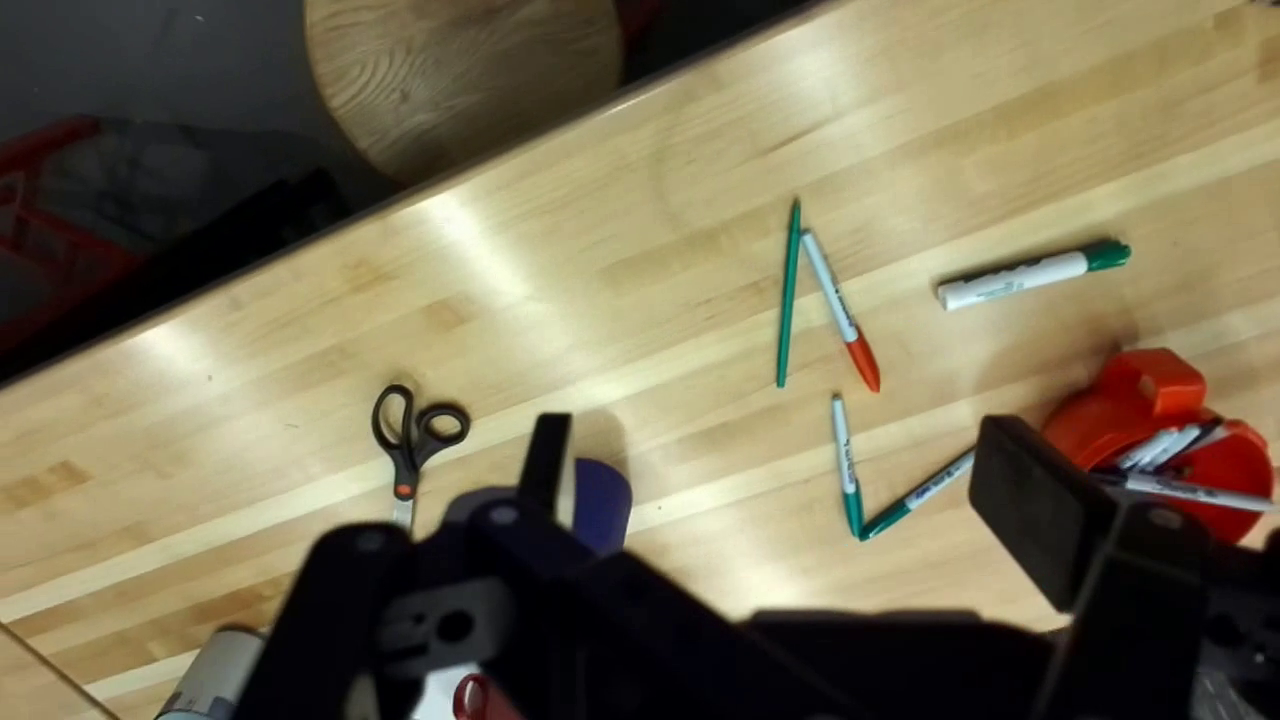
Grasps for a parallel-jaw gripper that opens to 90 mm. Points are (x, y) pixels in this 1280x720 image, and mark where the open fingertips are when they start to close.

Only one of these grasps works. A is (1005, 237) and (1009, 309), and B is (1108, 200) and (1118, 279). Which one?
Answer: A

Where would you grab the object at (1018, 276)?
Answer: [[1024, 246], [1029, 292]]

